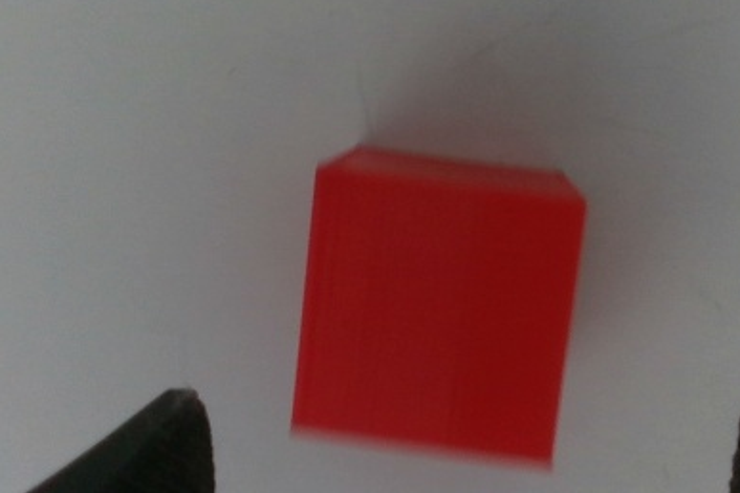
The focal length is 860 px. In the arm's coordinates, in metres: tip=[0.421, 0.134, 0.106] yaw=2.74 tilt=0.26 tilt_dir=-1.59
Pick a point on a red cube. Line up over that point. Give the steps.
Red cube: at (440, 306)
Going straight down, the gripper lands at: (484, 363)
Gap right in the image ≈ -0.009 m
Gap up in the image ≈ 0.011 m
Image right, in the arm's axes = (cos(yaw), sin(yaw)) = (cos(2.74), sin(2.74)) = (-0.920, 0.391)
Image up, in the arm's axes = (-sin(yaw), cos(yaw)) = (-0.391, -0.920)
Move = gap right × image right + gap up × image up = -0.009 × (-0.920, 0.391) + 0.011 × (-0.391, -0.920) = (0.004, -0.014) m
New position = tip + move = (0.421, 0.134) + (0.004, -0.014) = (0.425, 0.120) m
Distance to move = √(0.004² + (-0.014)²) = 0.015 m
Already lined up (within 0.02 m)? 0.015 < 0.02, so yes
